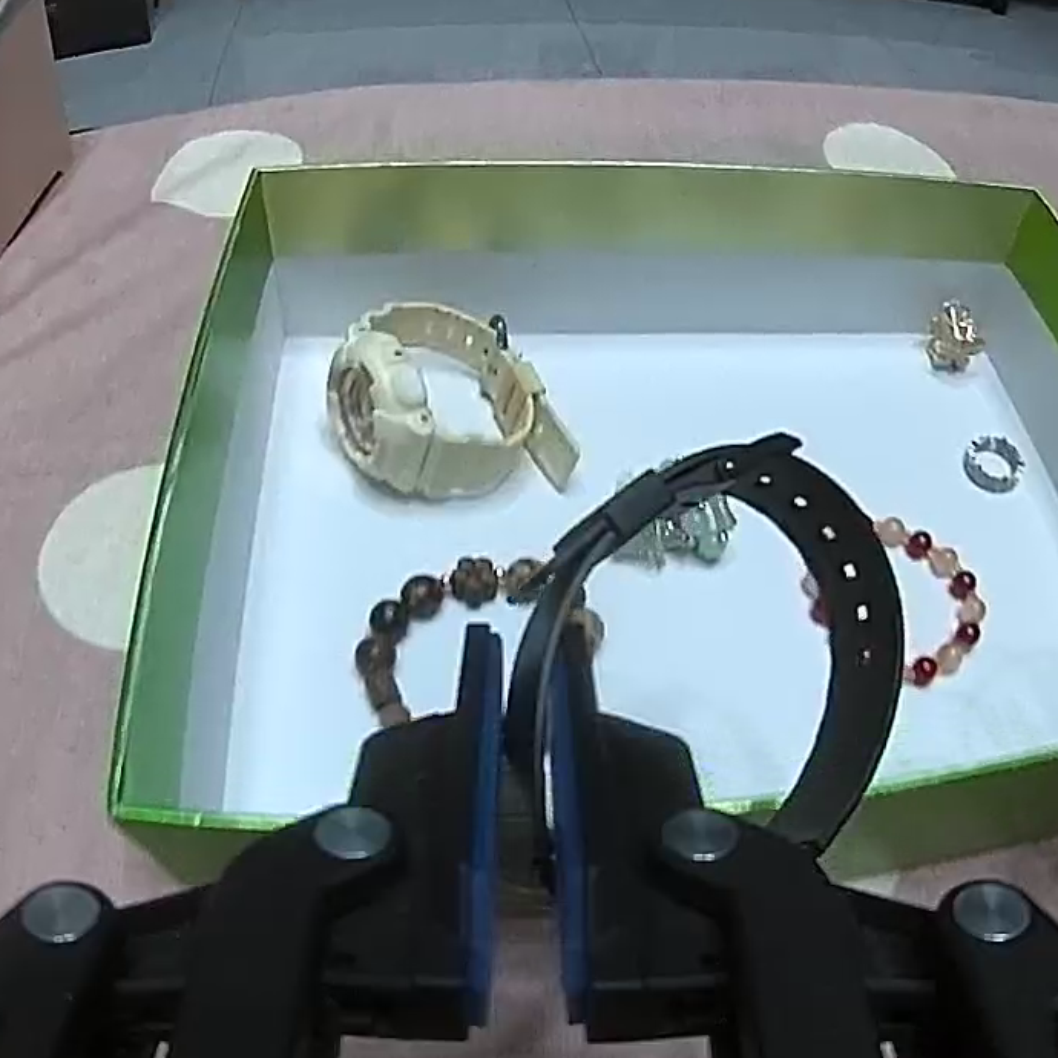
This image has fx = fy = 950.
Q: The green box located at (675, 223): which way does the cream watch have to move to get there, right or left?
(a) left
(b) right
A: b
Q: The cream watch wider than 10 cm?
(a) Yes
(b) No
A: b
Q: To place the cream watch at the green box located at (675, 223), would a person move it down or up in the picture?
(a) up
(b) down
A: a
